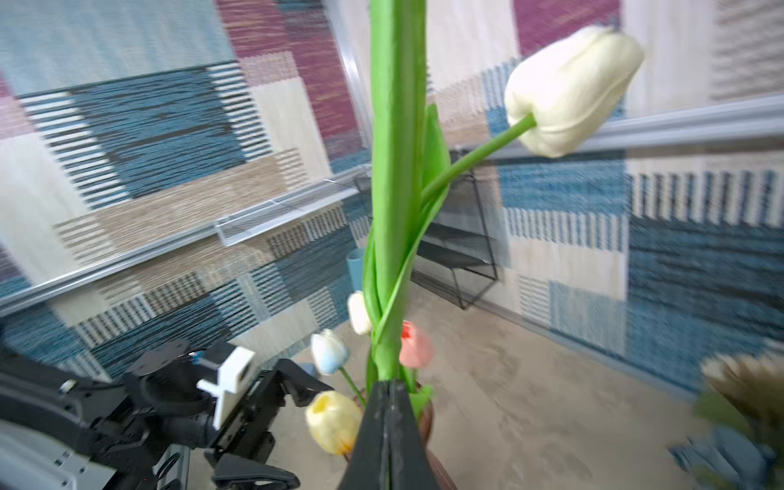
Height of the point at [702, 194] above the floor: 28 centimetres.
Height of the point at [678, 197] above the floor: 27 centimetres.
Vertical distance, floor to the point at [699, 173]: 31 centimetres.
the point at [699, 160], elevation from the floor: 32 centimetres.
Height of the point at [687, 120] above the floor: 38 centimetres.
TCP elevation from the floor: 39 centimetres.
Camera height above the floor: 46 centimetres.
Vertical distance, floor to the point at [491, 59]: 51 centimetres.
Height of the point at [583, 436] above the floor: 0 centimetres.
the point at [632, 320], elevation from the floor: 7 centimetres.
